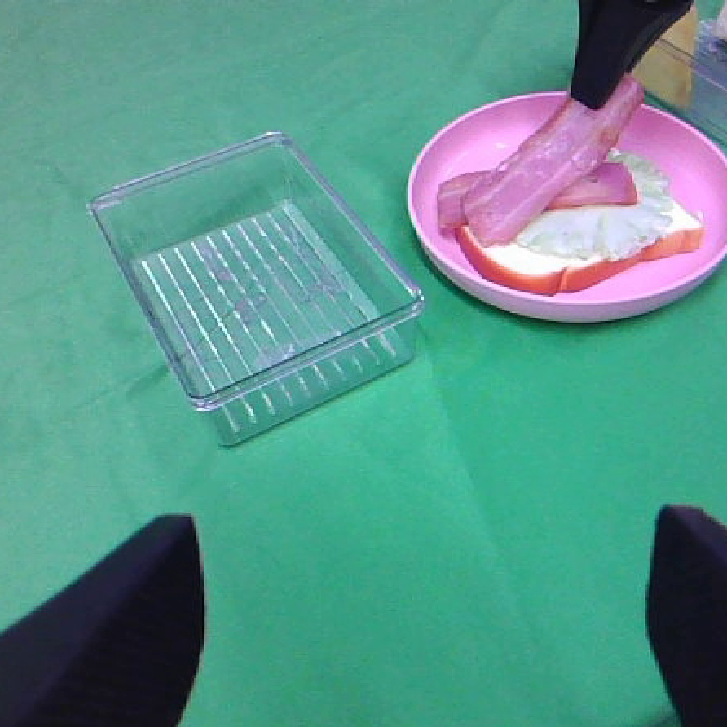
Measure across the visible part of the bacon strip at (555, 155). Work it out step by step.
Real size: about 13.0 cm
Opposite edges: (472, 232), (635, 82)
Size in the image = sqrt((635 - 472)^2 + (232 - 82)^2) = 222 px
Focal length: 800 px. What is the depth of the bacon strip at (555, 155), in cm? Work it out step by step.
Distance from the camera = focal length * real size / size in the image = 800 * 13.0 / 222 = 46.8 cm
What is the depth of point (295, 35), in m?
0.716
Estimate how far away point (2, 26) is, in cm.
74.6
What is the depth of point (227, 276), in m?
0.517
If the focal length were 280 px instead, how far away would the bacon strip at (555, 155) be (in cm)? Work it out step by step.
Distance from the camera = focal length * real size / size in the image = 280 * 13.0 / 222 = 16.4 cm
